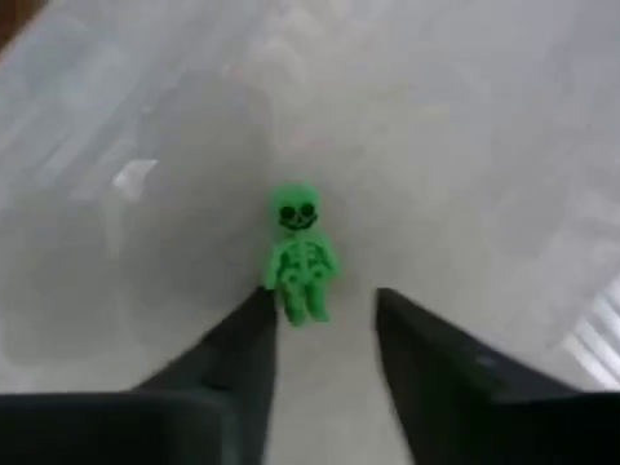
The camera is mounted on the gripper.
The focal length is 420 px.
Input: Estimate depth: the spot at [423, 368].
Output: approx. 7.7cm
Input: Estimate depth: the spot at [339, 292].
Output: approx. 13.4cm
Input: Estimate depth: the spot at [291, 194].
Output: approx. 12.0cm
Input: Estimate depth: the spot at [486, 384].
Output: approx. 6.1cm
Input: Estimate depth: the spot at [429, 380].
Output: approx. 7.5cm
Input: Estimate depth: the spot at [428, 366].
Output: approx. 7.5cm
